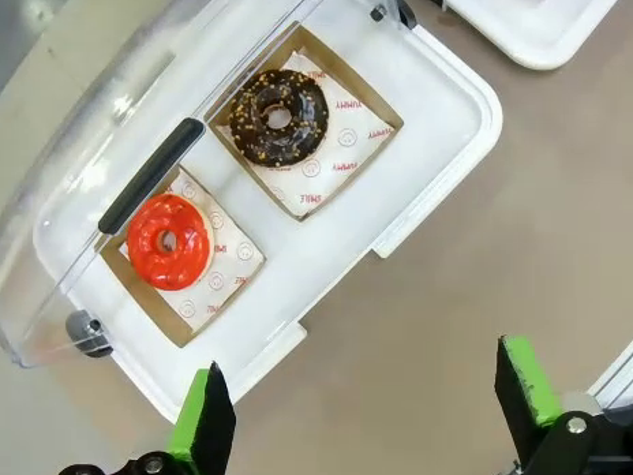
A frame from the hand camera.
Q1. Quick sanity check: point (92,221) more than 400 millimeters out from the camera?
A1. No.

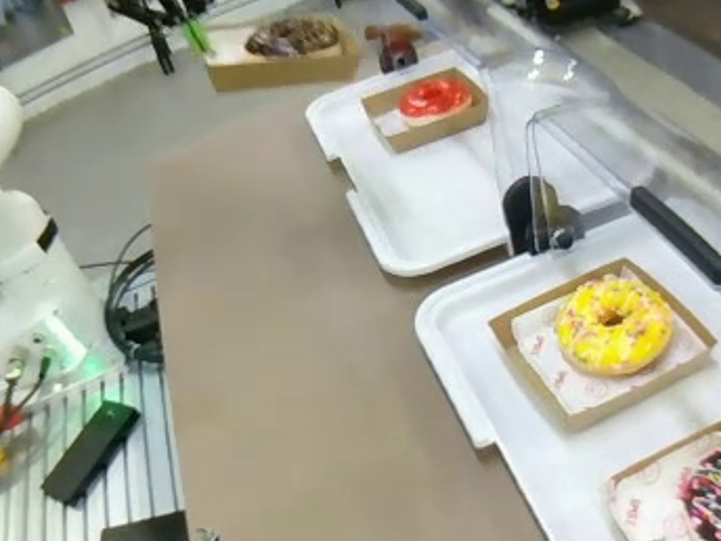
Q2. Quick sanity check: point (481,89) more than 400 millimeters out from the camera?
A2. Yes.

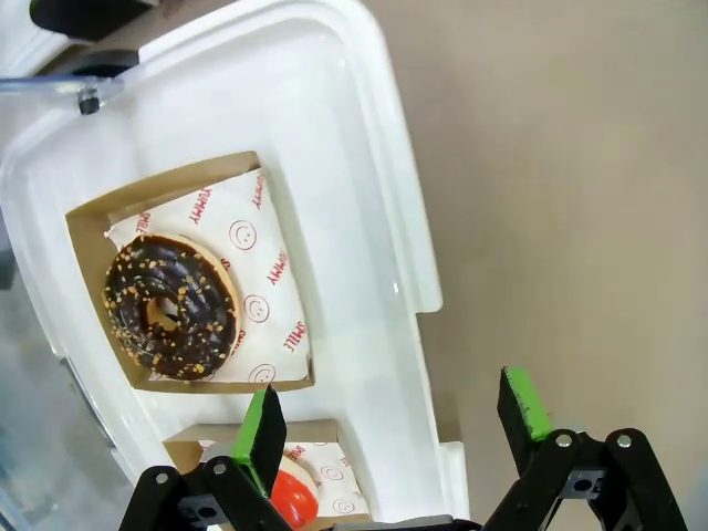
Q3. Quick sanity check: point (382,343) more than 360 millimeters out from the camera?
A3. No.

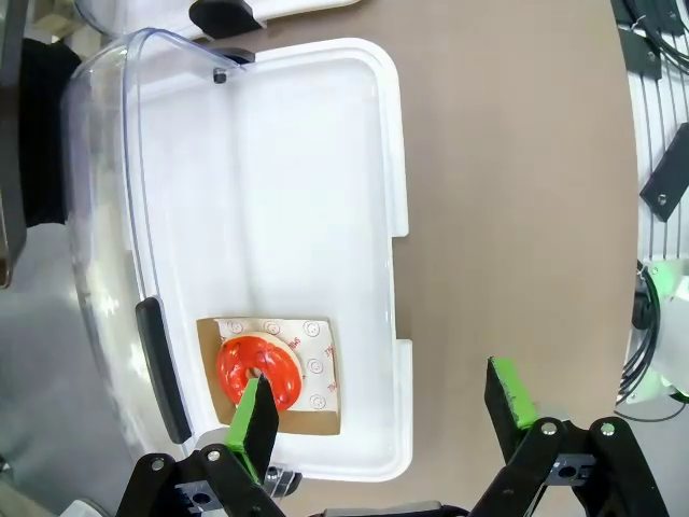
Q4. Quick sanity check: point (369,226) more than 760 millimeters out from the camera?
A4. No.

